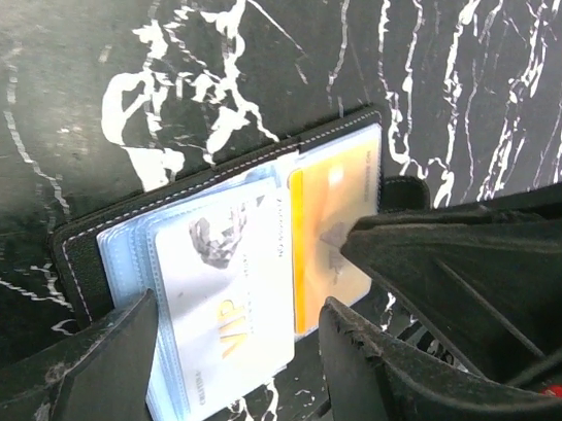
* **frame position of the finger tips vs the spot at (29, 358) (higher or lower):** higher
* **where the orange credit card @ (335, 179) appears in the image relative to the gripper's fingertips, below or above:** above
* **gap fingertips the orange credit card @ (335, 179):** 3.0 inches
